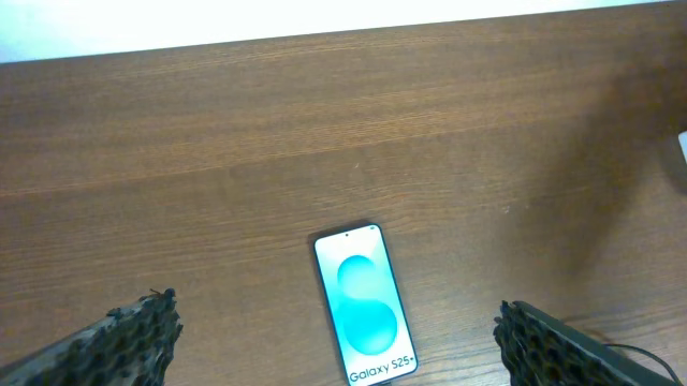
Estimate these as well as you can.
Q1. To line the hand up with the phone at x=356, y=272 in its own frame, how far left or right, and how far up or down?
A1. It's 1.3 cm right and 16.4 cm down.

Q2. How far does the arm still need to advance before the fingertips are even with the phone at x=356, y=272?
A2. 22.2 cm forward.

